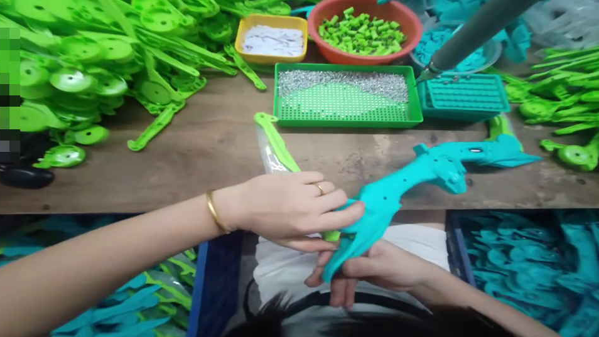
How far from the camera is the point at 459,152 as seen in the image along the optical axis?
0.902 feet

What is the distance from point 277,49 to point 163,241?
0.411 m

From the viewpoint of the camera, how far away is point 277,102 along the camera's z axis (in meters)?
0.349

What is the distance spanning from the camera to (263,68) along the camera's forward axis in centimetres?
36.7

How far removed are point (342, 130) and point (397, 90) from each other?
5.60 inches

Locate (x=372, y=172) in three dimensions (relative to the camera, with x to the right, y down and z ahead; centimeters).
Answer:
(12.2, 0.8, 32.4)

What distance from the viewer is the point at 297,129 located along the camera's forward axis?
13.62 inches

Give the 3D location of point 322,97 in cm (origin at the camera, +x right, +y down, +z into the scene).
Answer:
(4.2, -16.9, 35.1)

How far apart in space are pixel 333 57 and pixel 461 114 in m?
0.254

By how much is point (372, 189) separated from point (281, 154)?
11.8 cm

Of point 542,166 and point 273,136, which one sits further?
point 542,166

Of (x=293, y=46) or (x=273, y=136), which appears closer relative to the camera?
(x=273, y=136)

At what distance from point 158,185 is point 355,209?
0.312 meters

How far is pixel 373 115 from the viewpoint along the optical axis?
1.127 feet

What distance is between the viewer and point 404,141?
0.338 meters

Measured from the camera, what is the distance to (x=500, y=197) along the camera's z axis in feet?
1.024

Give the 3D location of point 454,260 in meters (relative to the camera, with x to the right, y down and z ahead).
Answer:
(0.371, 0.290, 0.460)

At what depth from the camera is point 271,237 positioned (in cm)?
18.7

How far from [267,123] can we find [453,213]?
0.524 meters

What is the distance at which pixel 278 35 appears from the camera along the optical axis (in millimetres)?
359
